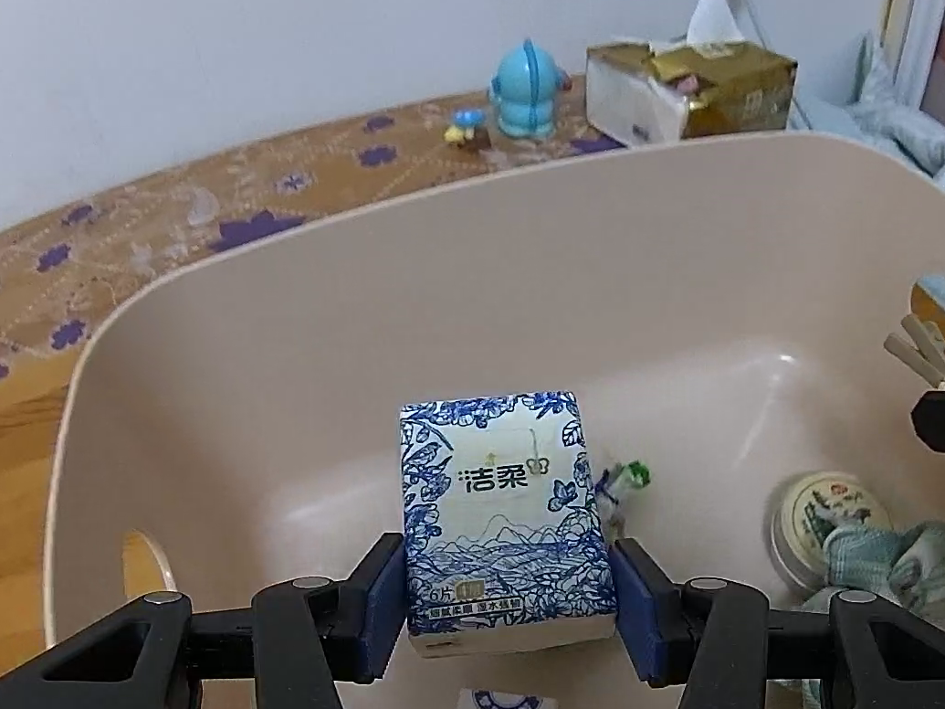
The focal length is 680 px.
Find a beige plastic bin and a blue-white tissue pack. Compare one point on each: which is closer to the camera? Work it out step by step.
Beige plastic bin: at (713, 295), depth ≈ 28.2 cm
Blue-white tissue pack: at (500, 523), depth ≈ 14.6 cm
Compare the depths: 14.6 < 28.2
Closer: blue-white tissue pack
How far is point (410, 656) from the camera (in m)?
0.22
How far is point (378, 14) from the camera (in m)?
0.46
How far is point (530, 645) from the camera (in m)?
0.14
